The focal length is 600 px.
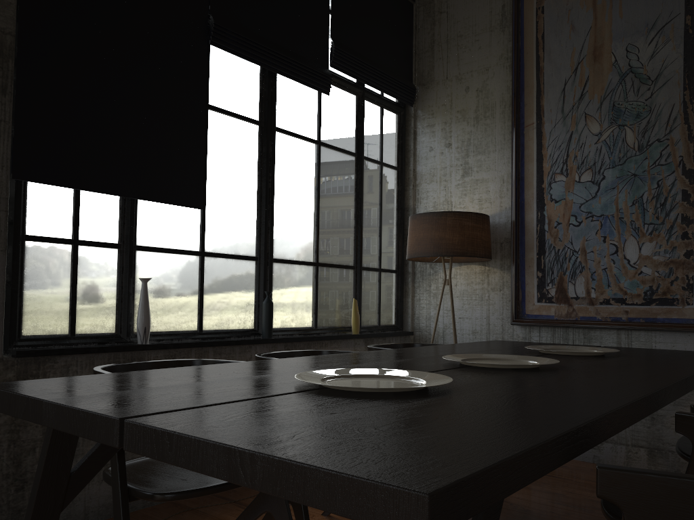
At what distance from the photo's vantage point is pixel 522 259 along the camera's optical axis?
5.29 meters

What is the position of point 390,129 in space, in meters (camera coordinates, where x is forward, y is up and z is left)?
(5.95, 1.48, -0.43)

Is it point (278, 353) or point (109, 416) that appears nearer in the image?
point (109, 416)

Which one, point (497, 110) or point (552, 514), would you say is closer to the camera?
point (552, 514)

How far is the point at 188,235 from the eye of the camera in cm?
407

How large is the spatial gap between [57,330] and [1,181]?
2.81 feet

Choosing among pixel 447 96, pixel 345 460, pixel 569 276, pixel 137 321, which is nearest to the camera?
pixel 345 460

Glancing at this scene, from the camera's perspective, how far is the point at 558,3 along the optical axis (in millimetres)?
5192

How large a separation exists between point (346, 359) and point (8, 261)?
6.10 ft

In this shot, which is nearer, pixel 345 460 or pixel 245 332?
pixel 345 460

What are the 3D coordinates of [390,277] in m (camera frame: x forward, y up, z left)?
(5.92, 0.01, -0.42)

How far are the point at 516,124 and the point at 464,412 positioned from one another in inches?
171

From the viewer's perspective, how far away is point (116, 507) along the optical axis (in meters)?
2.15

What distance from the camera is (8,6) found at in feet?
10.1

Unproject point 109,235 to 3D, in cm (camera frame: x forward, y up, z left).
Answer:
(362, 27, 143)

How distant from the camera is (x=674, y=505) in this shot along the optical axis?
3.33ft

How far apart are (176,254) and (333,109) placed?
6.92 ft

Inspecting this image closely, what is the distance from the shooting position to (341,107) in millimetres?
5356

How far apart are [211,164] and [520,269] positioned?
2803mm

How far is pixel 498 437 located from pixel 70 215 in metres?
2.98

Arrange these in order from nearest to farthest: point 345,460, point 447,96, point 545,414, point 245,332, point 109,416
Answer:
point 345,460
point 109,416
point 545,414
point 245,332
point 447,96

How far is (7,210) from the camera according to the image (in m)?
3.07

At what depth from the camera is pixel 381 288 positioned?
19.0 ft
